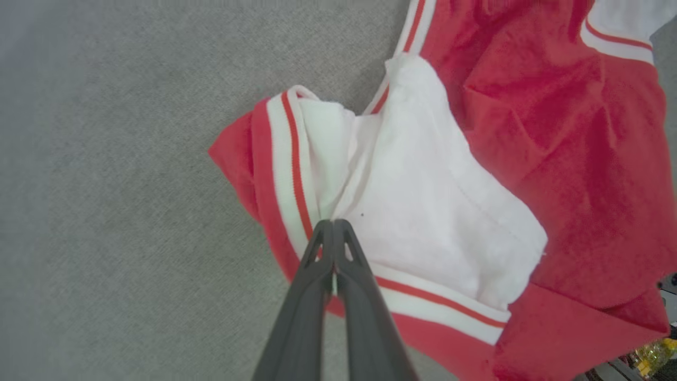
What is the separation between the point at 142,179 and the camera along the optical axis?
16.8 cm

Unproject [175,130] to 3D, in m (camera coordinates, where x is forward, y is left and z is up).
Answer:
(0.164, 0.104, 0.046)

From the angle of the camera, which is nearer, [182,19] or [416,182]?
[416,182]

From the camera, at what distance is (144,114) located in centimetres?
16.4

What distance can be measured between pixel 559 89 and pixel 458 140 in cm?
7.6

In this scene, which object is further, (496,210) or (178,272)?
(178,272)

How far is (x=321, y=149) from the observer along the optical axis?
11.9 cm

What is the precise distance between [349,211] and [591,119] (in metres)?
0.15

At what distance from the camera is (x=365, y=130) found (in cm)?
12.6

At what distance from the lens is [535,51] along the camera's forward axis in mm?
144

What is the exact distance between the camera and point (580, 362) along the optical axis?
147 mm

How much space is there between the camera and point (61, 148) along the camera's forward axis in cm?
16.8

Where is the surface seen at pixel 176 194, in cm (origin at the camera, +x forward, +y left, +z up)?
(16.8, 10.6, 0.5)

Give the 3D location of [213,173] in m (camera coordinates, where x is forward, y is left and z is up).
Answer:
(0.167, 0.080, 0.019)

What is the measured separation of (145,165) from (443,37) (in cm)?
20.5

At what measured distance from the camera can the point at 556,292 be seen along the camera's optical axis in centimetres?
15.5

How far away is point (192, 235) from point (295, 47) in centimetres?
13.8

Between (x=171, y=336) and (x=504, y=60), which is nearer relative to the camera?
(x=504, y=60)

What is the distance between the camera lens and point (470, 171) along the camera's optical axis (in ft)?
0.46

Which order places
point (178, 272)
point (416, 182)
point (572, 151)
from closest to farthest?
1. point (416, 182)
2. point (572, 151)
3. point (178, 272)

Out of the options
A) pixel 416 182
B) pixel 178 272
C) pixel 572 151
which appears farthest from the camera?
pixel 178 272

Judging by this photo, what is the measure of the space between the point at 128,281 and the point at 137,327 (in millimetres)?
35

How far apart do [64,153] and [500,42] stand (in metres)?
0.29
